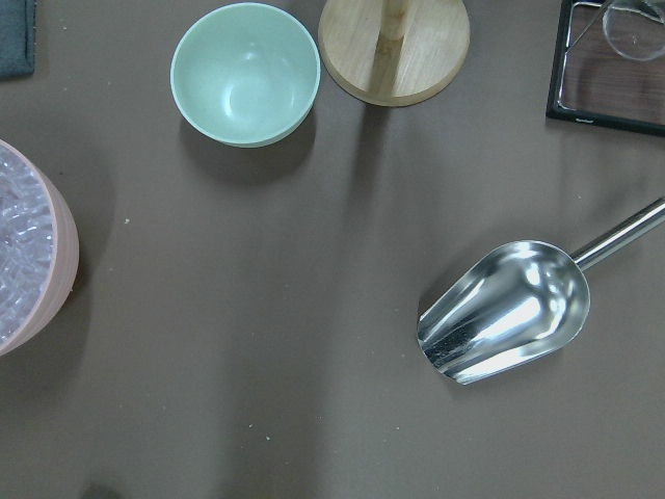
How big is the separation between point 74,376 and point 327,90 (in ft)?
1.21

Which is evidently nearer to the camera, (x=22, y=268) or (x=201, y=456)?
(x=22, y=268)

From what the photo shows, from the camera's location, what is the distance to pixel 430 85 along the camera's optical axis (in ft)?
1.54

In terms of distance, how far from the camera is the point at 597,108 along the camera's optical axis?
46.1 centimetres

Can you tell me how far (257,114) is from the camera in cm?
47.0

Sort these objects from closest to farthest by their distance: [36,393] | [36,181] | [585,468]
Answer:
[36,181], [585,468], [36,393]

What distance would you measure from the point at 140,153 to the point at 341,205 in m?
0.21

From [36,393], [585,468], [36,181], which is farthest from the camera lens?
[36,393]

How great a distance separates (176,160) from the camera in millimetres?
478

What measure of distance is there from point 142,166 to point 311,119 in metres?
0.17

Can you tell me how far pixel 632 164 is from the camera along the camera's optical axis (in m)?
0.46

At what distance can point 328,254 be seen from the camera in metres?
0.46

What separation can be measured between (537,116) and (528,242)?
0.14 m

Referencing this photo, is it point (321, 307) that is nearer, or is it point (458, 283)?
point (458, 283)

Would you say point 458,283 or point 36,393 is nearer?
point 458,283

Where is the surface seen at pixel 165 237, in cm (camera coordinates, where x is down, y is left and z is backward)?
(-1.0, 16.3, -46.7)

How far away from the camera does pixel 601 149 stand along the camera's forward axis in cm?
46.2

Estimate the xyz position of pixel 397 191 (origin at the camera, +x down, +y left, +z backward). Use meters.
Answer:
(-0.054, -0.062, -0.464)

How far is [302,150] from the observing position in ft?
1.56

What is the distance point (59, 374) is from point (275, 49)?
371mm

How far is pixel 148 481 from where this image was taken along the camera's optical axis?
0.43m

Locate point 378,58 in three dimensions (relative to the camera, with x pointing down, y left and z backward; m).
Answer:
(-0.187, -0.044, -0.474)

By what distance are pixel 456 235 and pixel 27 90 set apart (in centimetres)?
46.1
